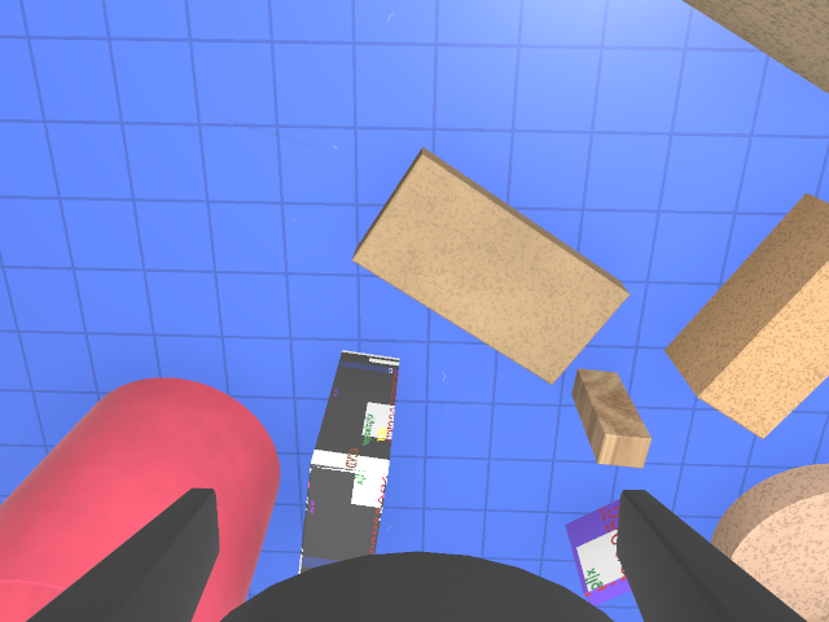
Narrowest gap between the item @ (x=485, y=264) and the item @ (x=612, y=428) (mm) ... 14
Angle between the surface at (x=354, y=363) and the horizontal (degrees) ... 90
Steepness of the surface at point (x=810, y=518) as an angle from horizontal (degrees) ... 0
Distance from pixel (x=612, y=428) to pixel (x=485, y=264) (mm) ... 95
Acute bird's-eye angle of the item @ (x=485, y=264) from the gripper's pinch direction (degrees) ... 33
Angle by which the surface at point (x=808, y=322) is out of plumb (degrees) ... 90
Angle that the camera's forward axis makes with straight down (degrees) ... 23
